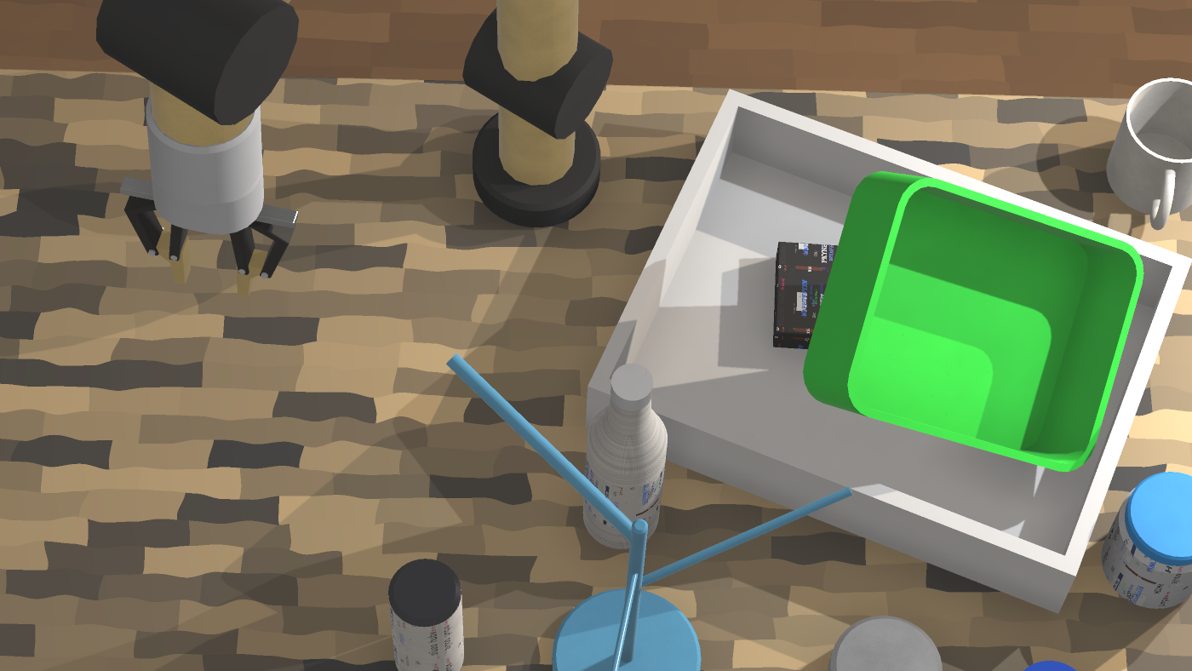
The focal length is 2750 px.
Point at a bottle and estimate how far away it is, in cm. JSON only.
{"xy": [626, 455], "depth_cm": 202.1}
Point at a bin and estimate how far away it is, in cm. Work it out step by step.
Pixel: (973, 320)
Endpoints: (829, 276), (1119, 360)
Size in pixels = √((1119 - 829)² + (360 - 276)²) = 302 px
Real size ≈ 24.4 cm
Distance from the camera = focal length · real size / size in pixels = 2750 · 24.4 / 302 = 222.2 cm
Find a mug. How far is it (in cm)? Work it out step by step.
Pixel: (1154, 151)
Endpoints: (1149, 82), (1149, 214)
Size in pixels = 214 - 82 = 132 px
Real size ≈ 11.1 cm
Distance from the camera = focal length · real size / size in pixels = 2750 · 11.1 / 132 = 231.2 cm
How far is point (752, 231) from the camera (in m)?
2.290
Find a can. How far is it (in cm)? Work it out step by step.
Pixel: (426, 617)
Endpoints: (391, 616), (461, 613)
Size in pixels = √((461 - 391)² + (616 - 613)²) = 70 px
Real size ≈ 5.1 cm
Distance from the camera = focal length · real size / size in pixels = 2750 · 5.1 / 70 = 200.4 cm
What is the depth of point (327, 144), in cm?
232.2
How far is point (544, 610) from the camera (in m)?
2.130
